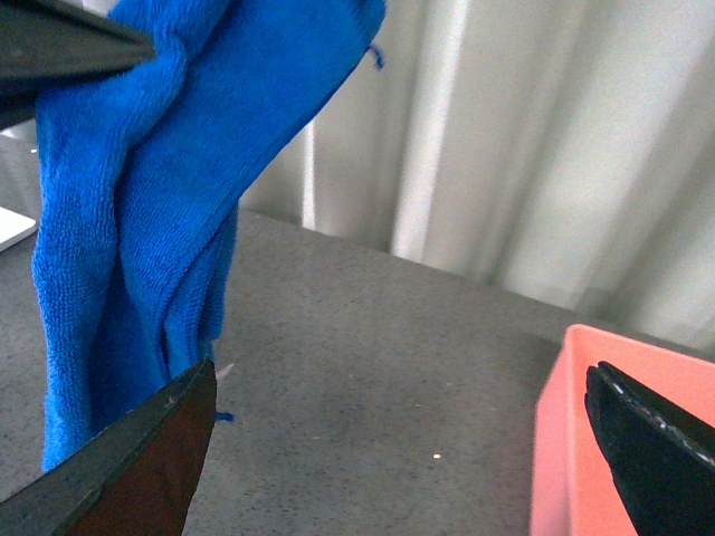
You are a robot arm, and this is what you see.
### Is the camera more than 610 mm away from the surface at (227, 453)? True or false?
False.

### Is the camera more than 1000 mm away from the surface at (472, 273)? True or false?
False.

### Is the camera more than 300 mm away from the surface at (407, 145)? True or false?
True.

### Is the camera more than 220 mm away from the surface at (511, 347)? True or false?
True.

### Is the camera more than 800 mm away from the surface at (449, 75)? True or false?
False.

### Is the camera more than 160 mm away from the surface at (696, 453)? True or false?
False.

